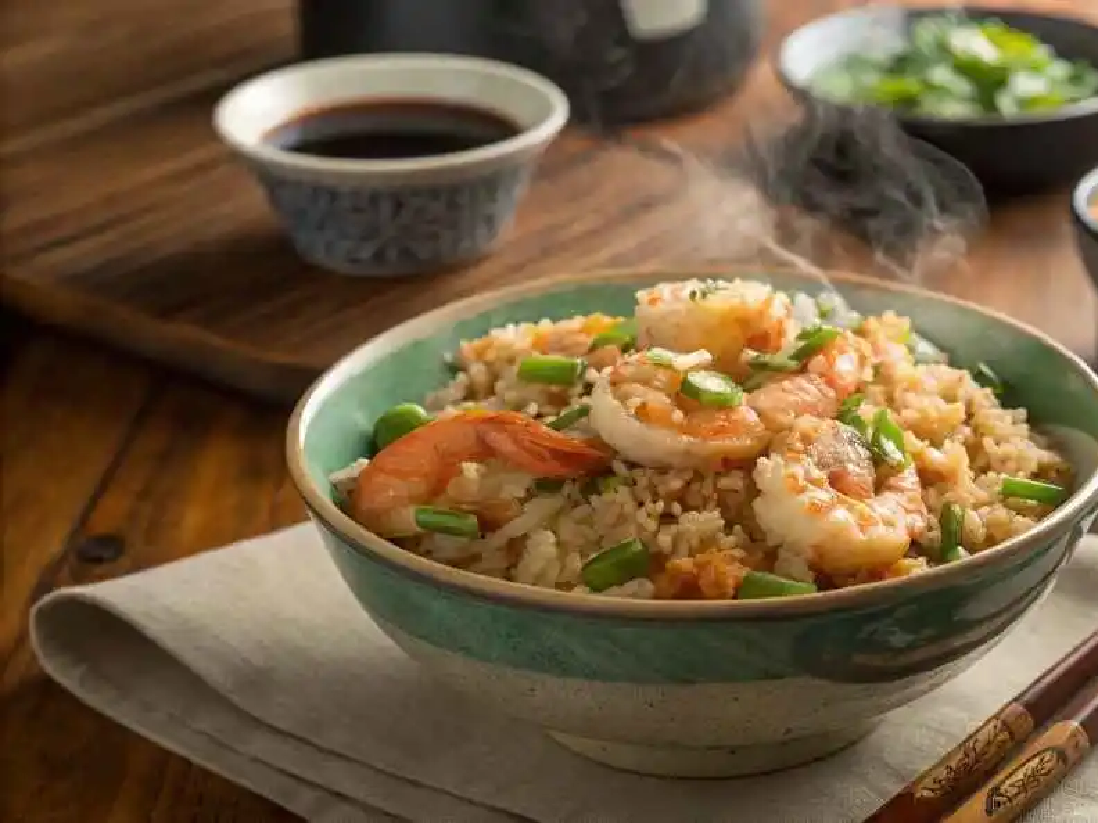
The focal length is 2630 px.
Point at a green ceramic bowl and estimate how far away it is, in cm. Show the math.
Position in the image: (696, 644)
Opposite edges: (333, 557), (1059, 563)
Size in pixels = √((1059 - 333)² + (563 - 557)²) = 726 px
Real size ≈ 14.7 cm
Depth = focal length × real size / size in pixels = 2630 × 14.7 / 726 = 53.3 cm
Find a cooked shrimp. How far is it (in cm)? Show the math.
Position in the image: (447, 457)
Opposite edges: (354, 492), (596, 445)
Size in pixels = √((596 - 354)² + (492 - 445)²) = 247 px
Real size ≈ 5.3 cm
Depth = focal length × real size / size in pixels = 2630 × 5.3 / 247 = 56.4 cm
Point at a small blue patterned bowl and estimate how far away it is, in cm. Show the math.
Position in the image: (393, 189)
Opposite edges: (246, 162), (542, 151)
Size in pixels = √((542 - 246)² + (162 - 151)²) = 296 px
Real size ≈ 8.9 cm
Depth = focal length × real size / size in pixels = 2630 × 8.9 / 296 = 79.1 cm
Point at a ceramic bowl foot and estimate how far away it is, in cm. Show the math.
Position in the image: (713, 755)
Opposite edges: (549, 736), (878, 723)
Size in pixels = √((878 - 549)² + (736 - 723)²) = 329 px
Real size ≈ 7.0 cm
Depth = focal length × real size / size in pixels = 2630 × 7.0 / 329 = 56.0 cm
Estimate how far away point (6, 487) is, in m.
0.697
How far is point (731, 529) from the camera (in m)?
0.549
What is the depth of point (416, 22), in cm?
88.7
